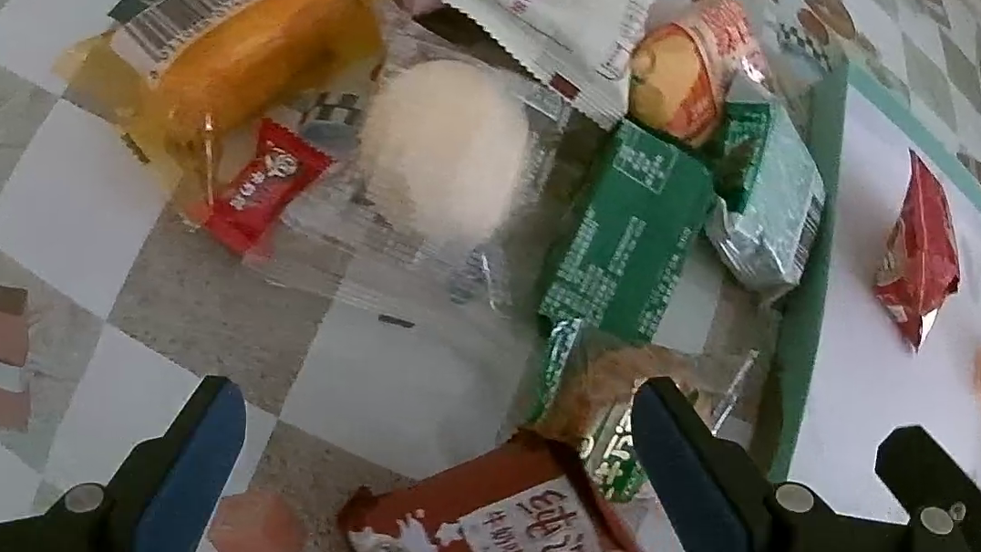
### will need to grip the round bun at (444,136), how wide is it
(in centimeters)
Best guess: 4.7 centimeters.

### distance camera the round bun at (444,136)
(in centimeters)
Approximately 15.3 centimeters.

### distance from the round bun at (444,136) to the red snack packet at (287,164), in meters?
Looks like 0.053 meters.

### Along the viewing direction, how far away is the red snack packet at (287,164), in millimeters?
It's roughly 172 millimeters from the lens.

